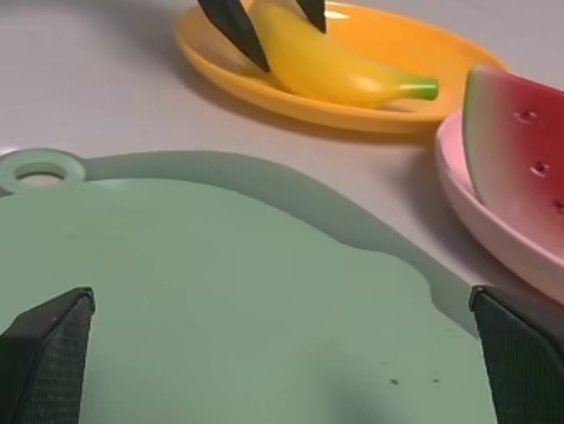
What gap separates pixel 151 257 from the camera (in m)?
0.218

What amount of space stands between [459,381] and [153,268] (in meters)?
0.101

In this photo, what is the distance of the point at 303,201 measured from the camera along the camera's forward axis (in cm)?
27.4

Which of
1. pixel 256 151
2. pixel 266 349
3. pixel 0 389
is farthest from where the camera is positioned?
pixel 256 151

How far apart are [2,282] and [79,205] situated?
5.0 centimetres

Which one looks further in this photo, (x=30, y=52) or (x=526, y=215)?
(x=30, y=52)

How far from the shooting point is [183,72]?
37.7cm

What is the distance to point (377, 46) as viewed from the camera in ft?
1.459

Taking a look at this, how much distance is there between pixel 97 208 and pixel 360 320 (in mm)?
102

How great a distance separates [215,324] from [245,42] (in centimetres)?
21.7

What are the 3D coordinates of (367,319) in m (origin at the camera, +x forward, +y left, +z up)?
(0.211, -0.027, -0.034)

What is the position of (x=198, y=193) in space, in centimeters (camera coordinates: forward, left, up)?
(25.8, 3.3, 0.7)

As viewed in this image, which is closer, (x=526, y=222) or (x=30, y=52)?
(x=526, y=222)

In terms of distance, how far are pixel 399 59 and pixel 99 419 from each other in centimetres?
33.5

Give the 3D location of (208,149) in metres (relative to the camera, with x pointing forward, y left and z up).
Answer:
(0.302, 0.034, 0.028)

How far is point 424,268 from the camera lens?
24.1 centimetres

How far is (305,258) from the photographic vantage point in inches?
9.22

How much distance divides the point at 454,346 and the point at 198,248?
9.0 centimetres

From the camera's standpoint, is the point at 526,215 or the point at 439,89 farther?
the point at 439,89

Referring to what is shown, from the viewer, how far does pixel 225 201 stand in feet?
0.839

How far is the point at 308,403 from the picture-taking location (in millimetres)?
177

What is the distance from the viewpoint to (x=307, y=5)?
377mm

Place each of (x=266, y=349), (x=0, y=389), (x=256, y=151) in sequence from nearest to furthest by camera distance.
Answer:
(x=0, y=389), (x=266, y=349), (x=256, y=151)
